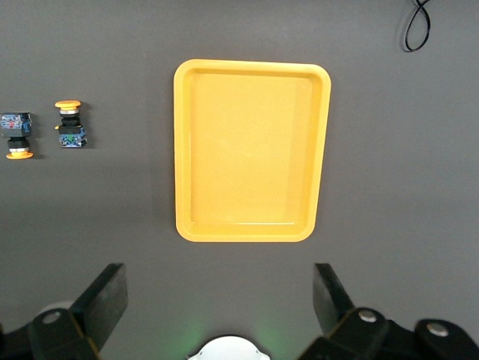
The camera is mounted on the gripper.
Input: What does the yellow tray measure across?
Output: Around 26.4 cm
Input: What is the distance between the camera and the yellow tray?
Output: Around 58.3 cm
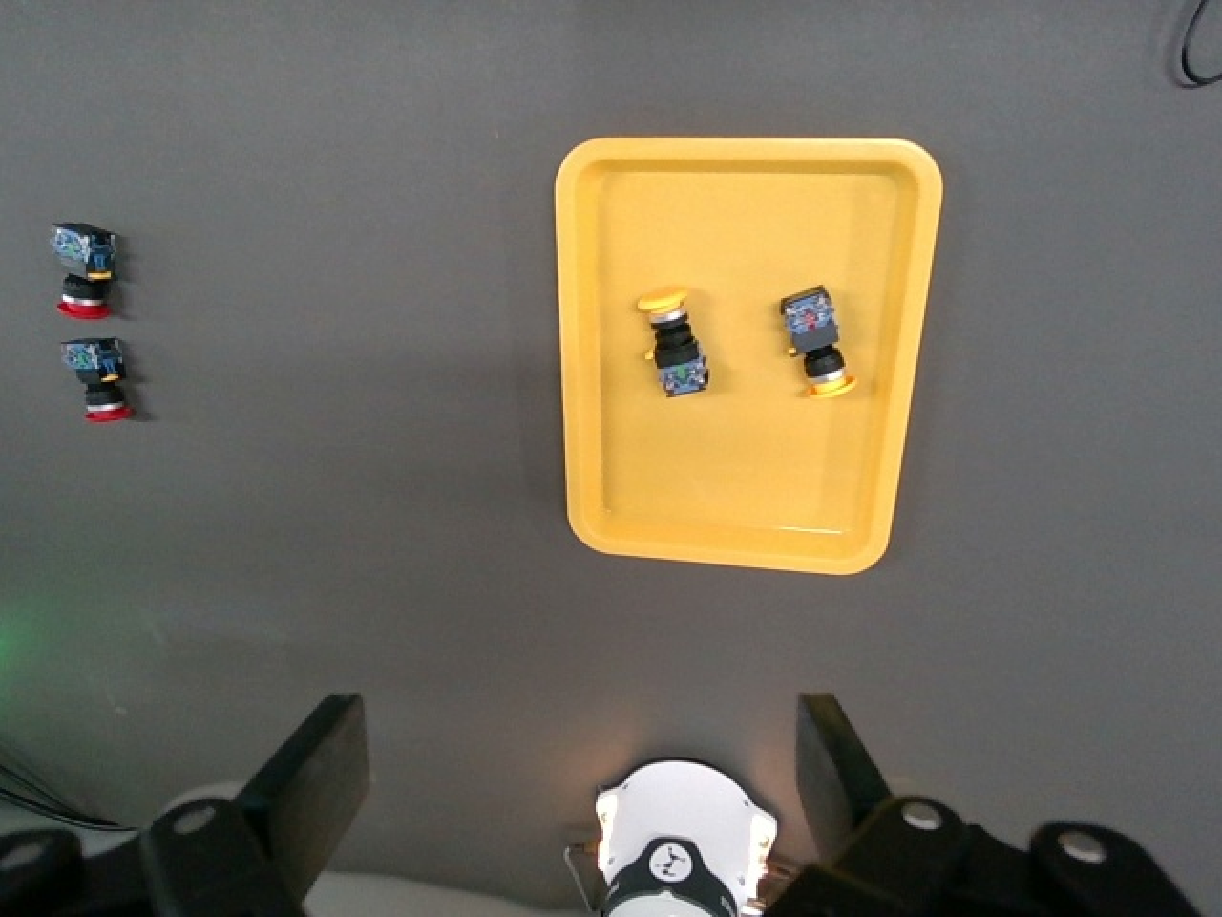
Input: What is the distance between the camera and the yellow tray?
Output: Around 61.9 cm
